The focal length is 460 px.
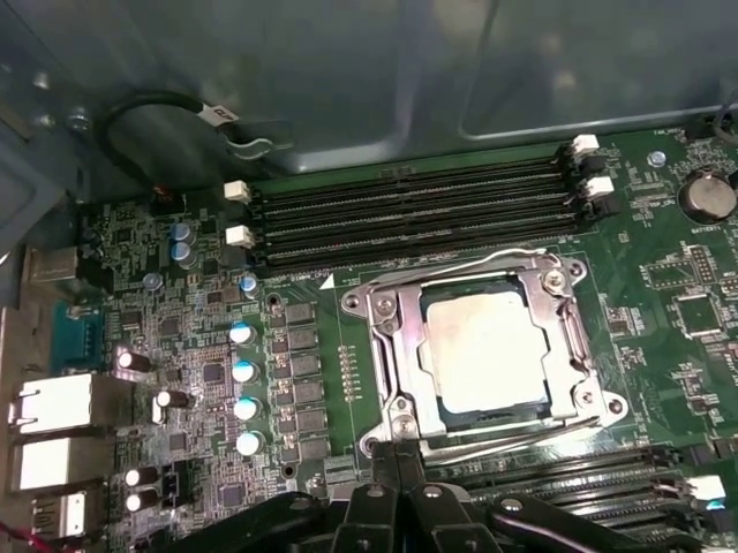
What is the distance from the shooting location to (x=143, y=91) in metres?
0.149

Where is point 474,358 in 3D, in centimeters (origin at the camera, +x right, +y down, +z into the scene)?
(4.1, 2.9, 17.3)

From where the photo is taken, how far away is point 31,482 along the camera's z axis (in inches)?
5.59

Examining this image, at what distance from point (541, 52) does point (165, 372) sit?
0.603ft

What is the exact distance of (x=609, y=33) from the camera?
0.155 metres

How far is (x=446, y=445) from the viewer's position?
0.555 ft

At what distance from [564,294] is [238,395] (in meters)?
0.135

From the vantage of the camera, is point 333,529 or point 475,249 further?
point 475,249

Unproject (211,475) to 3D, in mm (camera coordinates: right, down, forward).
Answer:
(-57, 72, 169)

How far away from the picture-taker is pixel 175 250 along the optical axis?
0.187m

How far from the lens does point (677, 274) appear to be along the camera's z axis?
0.624 ft

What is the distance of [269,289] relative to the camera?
19.0 centimetres

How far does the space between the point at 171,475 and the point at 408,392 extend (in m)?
0.090

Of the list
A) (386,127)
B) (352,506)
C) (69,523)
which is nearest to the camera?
(352,506)

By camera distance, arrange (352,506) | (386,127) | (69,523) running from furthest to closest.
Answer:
1. (386,127)
2. (69,523)
3. (352,506)

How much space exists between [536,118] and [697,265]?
0.092 metres

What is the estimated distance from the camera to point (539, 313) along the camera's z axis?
0.586 feet

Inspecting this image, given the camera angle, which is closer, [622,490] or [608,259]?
[622,490]

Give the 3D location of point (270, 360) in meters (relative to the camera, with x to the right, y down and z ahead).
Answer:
(-0.038, 0.031, 0.181)

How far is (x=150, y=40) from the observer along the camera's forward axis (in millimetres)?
133

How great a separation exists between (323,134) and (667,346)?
0.163m

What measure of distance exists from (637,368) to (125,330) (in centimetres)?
20.5
